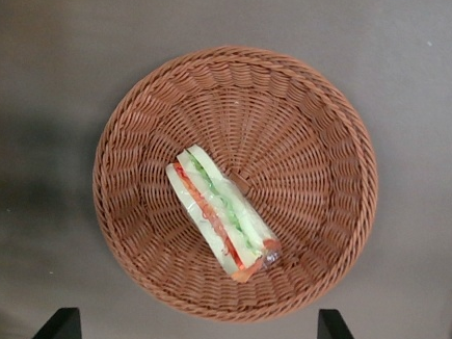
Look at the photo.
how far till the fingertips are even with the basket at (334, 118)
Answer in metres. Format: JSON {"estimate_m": 0.249}
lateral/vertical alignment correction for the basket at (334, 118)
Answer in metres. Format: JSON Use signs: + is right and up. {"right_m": 0.113, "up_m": 0.078}
